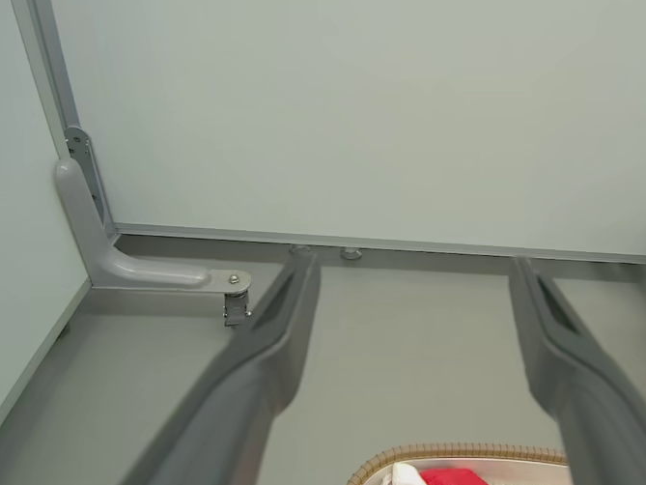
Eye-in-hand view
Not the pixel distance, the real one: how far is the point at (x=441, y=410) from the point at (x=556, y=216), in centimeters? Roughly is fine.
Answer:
38 cm
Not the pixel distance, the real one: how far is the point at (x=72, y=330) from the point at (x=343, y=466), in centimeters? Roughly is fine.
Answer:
44 cm
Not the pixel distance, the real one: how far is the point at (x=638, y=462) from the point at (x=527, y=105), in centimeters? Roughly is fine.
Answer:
68 cm
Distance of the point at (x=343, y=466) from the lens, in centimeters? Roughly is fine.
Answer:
56 cm
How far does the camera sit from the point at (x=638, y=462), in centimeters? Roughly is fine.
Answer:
5 cm
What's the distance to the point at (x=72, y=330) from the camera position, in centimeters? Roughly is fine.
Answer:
74 cm
